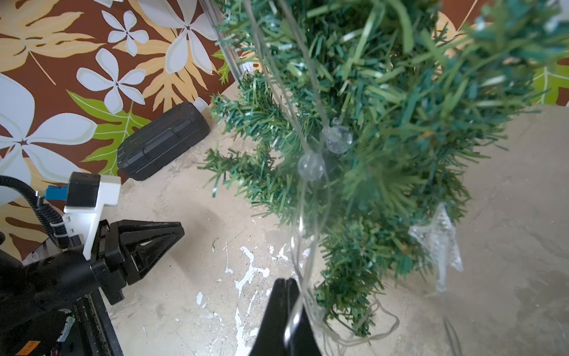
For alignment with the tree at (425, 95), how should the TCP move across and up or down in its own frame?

Right: 5.2cm, up: 8.0cm.

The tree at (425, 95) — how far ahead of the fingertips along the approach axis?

Approx. 1.7cm.

